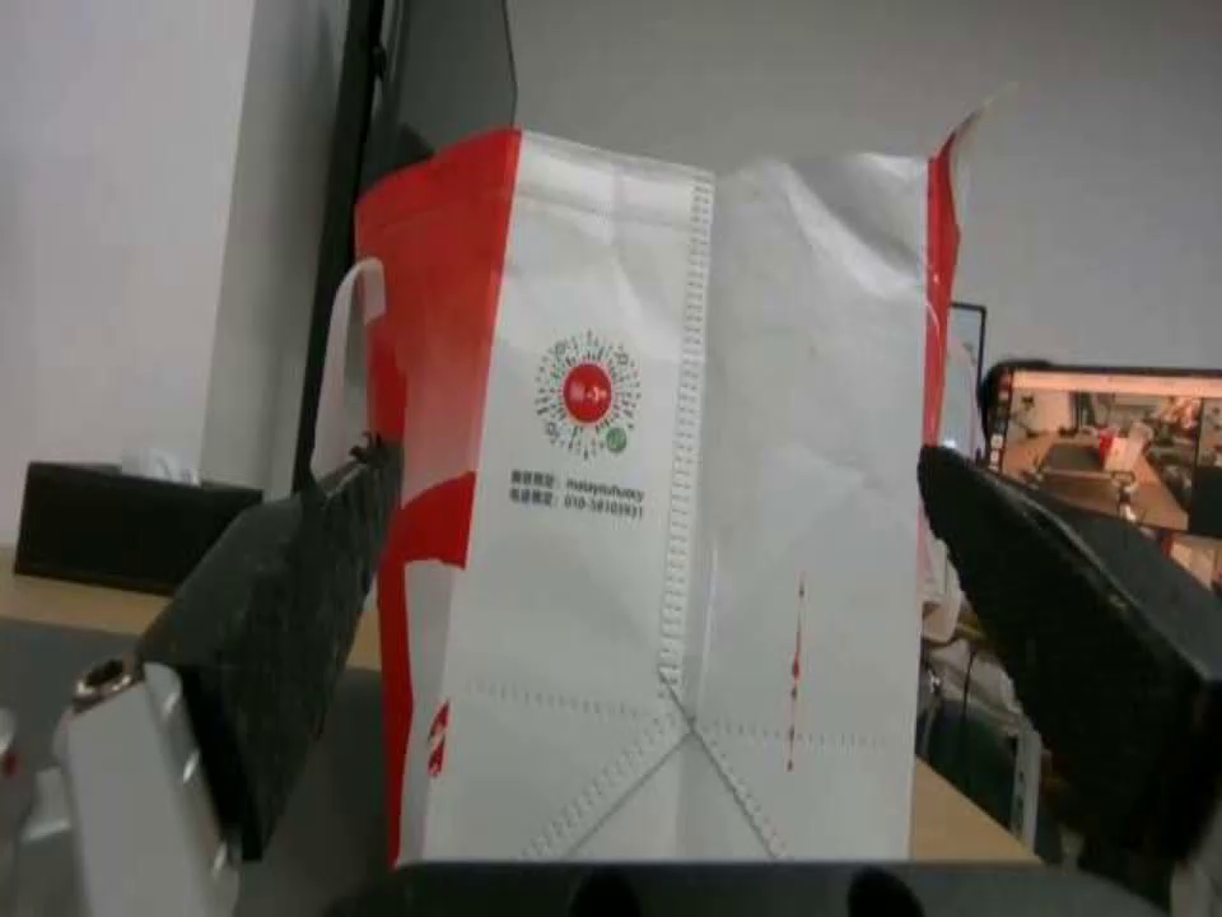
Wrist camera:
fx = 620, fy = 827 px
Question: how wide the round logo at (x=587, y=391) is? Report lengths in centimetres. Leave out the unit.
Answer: 4.6

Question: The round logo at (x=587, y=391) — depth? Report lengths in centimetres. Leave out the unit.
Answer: 27.6

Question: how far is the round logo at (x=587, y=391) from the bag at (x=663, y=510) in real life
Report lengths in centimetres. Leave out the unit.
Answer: 5.2

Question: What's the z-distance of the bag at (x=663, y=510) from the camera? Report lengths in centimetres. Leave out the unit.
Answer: 26.7

